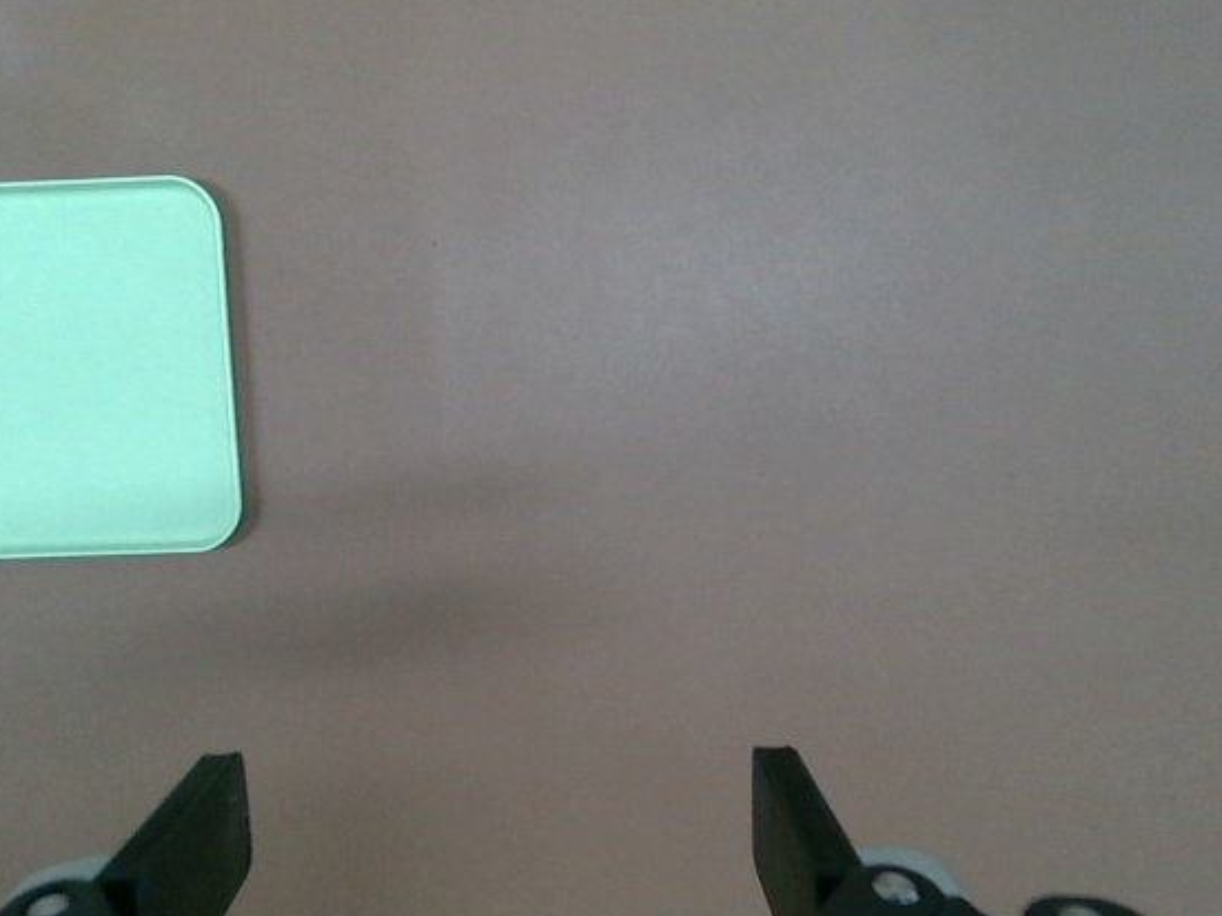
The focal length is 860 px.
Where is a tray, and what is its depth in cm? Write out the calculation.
Location: (36, 351)
Endpoints: (30, 185), (43, 555)
Span in pixels = sqrt((43 - 30)**2 + (555 - 185)**2) = 370 px
Real span ~ 26.5 cm
Distance = focal length * real span / span in pixels = 860 * 26.5 / 370 = 61.6 cm
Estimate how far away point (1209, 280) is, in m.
0.60
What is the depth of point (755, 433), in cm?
61.8
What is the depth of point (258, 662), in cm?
63.7
